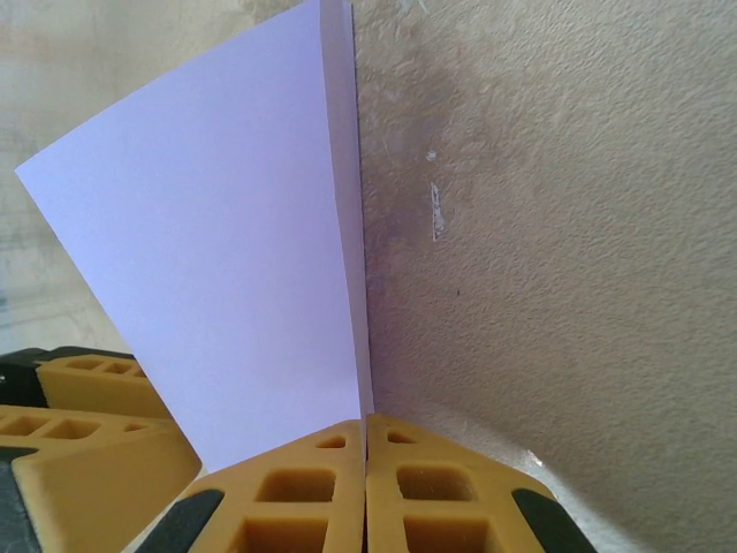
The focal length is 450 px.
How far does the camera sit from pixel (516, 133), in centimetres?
about 8.4 centimetres

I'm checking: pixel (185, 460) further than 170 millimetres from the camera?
no

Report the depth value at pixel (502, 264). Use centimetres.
about 9.0 centimetres

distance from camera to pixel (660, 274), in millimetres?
about 72 millimetres

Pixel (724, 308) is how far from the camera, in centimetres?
about 6.7 centimetres

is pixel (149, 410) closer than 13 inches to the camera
yes

